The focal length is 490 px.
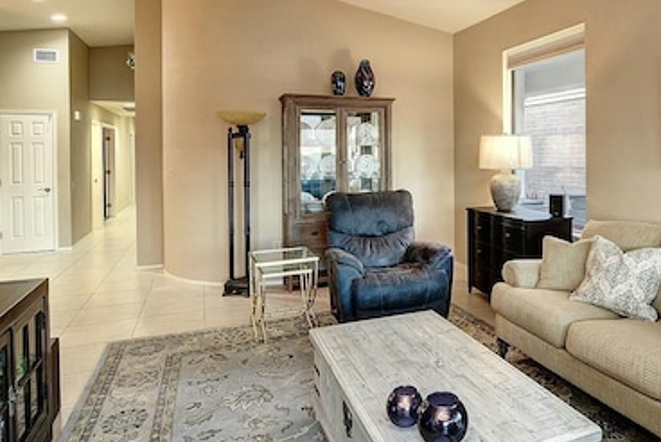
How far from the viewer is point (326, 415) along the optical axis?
238 centimetres

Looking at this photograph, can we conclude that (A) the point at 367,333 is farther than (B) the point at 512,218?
No

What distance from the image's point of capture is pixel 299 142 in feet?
16.7

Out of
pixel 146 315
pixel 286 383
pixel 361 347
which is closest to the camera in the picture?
pixel 361 347

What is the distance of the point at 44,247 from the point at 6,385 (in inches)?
250

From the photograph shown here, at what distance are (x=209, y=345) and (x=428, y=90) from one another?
3.55 metres

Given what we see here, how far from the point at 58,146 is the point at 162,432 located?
6.28m

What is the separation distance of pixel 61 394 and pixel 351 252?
2.05 metres

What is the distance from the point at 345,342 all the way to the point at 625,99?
253 centimetres

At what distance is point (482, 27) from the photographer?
15.9 ft

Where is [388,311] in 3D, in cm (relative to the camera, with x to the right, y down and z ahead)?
(43, 63, 352)

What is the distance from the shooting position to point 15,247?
7758 millimetres

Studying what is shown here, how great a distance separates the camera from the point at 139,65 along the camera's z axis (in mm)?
6201

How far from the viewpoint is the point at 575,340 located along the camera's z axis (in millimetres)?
2403

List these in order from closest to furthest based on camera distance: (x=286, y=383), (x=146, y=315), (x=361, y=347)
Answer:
1. (x=361, y=347)
2. (x=286, y=383)
3. (x=146, y=315)

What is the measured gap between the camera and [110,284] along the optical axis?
5.68 m

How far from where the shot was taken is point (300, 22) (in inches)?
205

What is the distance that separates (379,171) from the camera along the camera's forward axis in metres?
5.32

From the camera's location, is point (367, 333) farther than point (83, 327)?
No

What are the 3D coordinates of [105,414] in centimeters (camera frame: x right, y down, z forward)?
(-113, 98, 288)

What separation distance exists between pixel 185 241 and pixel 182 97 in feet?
4.97

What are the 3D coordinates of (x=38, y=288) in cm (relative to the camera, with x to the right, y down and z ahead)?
(-128, 29, 250)
